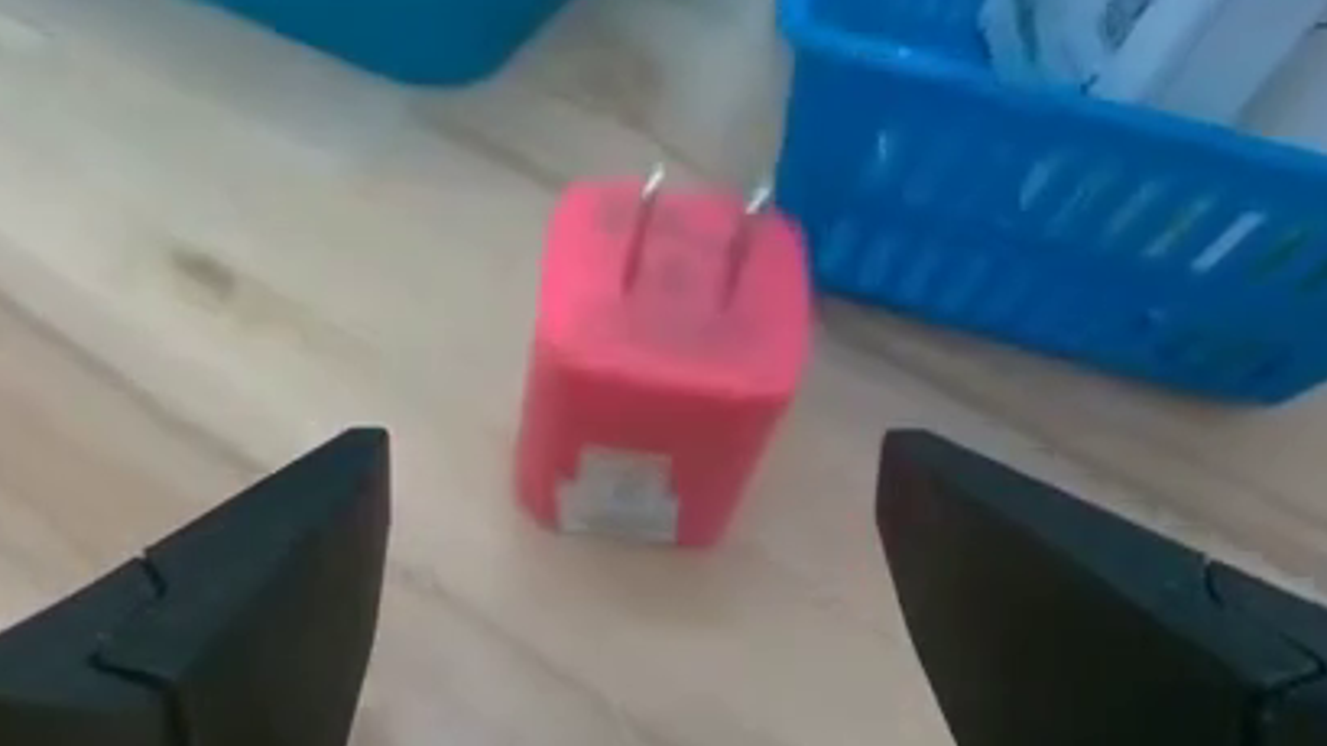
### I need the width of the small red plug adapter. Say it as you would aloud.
three centimetres

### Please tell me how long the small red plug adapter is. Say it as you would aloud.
five centimetres

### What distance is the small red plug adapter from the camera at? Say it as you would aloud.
thirteen centimetres

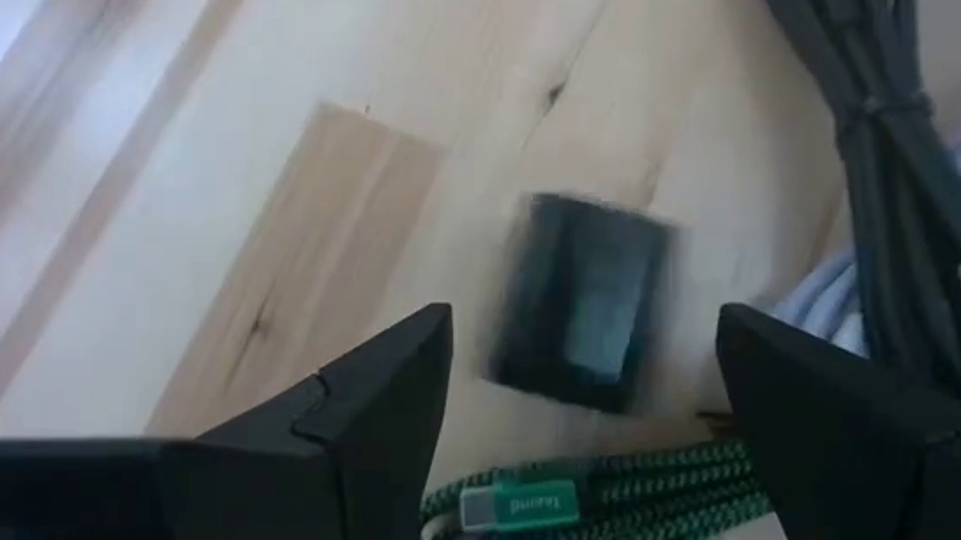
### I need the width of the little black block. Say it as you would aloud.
four centimetres

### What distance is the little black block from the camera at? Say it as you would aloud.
fourteen centimetres

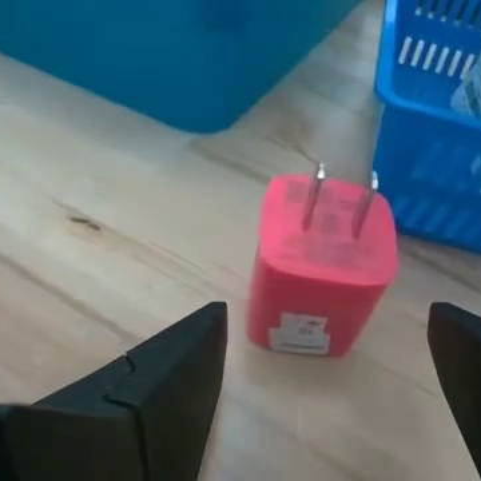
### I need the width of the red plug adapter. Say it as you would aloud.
three centimetres

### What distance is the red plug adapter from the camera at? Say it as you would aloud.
ten centimetres

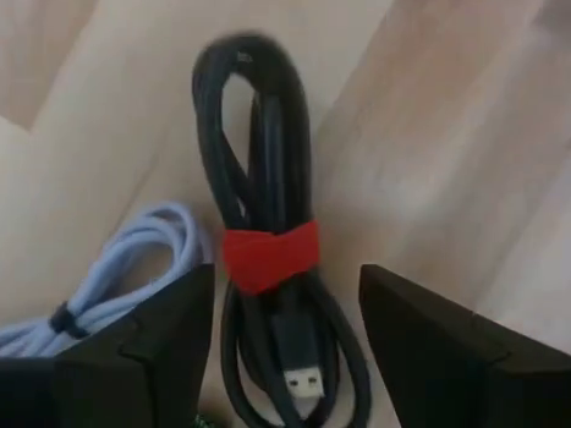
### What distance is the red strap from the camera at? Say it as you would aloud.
twelve centimetres

